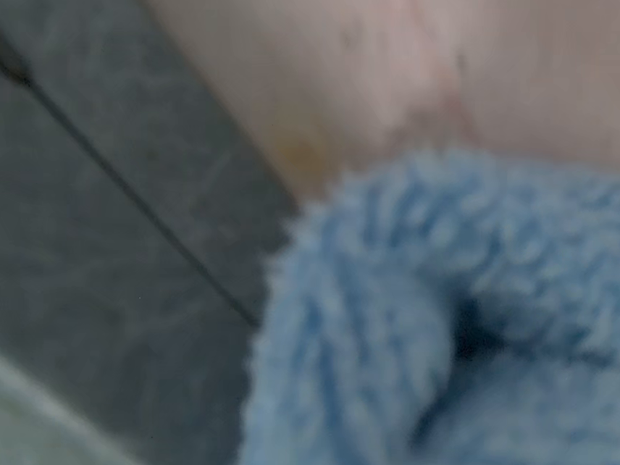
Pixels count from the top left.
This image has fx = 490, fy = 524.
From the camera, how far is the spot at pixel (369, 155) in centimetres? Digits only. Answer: 6.2
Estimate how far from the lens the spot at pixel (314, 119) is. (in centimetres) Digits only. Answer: 6.3
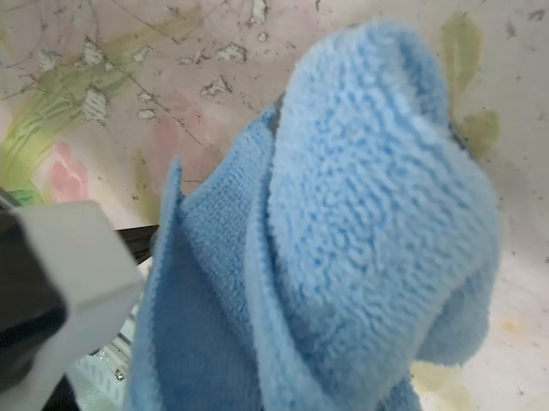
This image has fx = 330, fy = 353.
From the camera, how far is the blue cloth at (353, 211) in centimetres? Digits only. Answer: 5.7
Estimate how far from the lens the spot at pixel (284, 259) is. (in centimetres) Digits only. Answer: 6.6
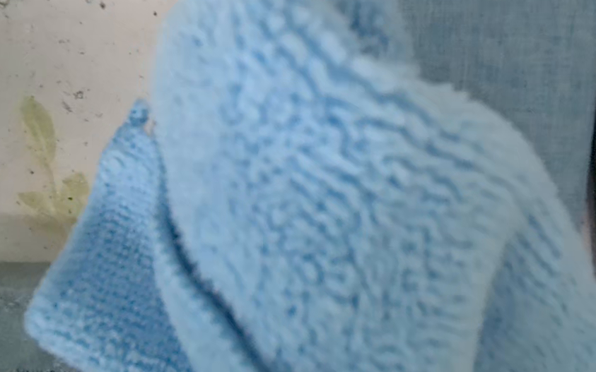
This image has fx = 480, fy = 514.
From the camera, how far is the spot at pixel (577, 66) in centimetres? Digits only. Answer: 11.8
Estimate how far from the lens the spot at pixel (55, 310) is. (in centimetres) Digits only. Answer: 9.4
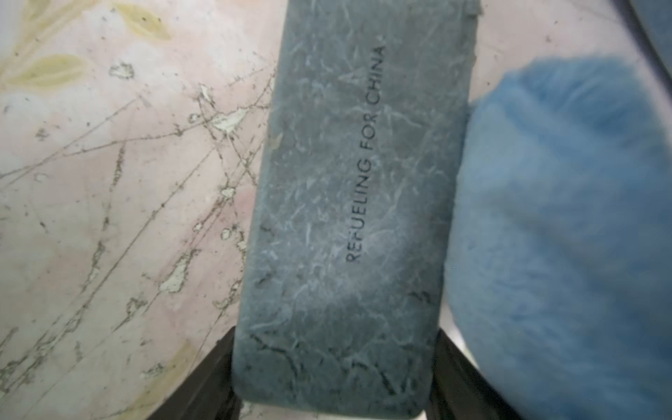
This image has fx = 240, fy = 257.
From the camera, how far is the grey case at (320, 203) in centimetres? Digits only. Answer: 7.4
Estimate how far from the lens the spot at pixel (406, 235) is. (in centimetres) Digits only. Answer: 7.6
